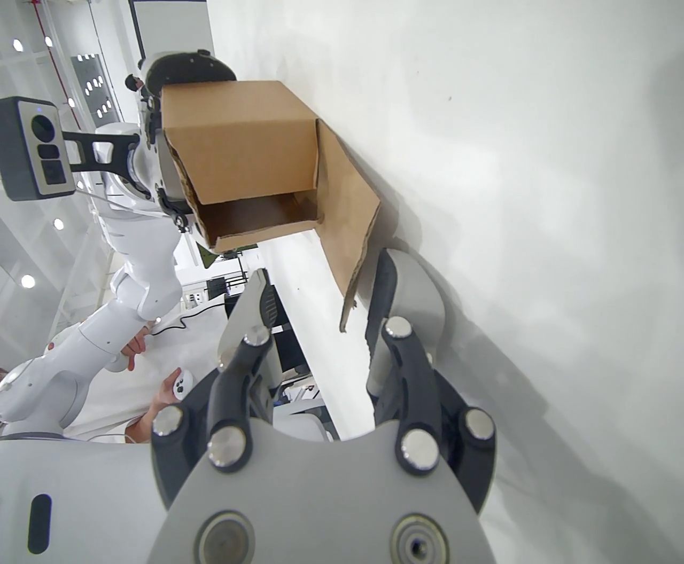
How far does the camera sit from the carton at x=239, y=122? (in centimeters)
Answer:
Close to 12.4 centimetres.
Give the depth of point x=294, y=309 relative to the camera. (in centimeters)
Answer:
Maybe 39.7 centimetres.
how far behind point x=424, y=203, depth-wise, is point x=285, y=96? (in centimeters)
Answer:
Point x=285, y=96 is farther by 7.3 centimetres.
What's the distance from my viewpoint to point x=422, y=290? (in centimeters)
Answer:
8.6 centimetres.
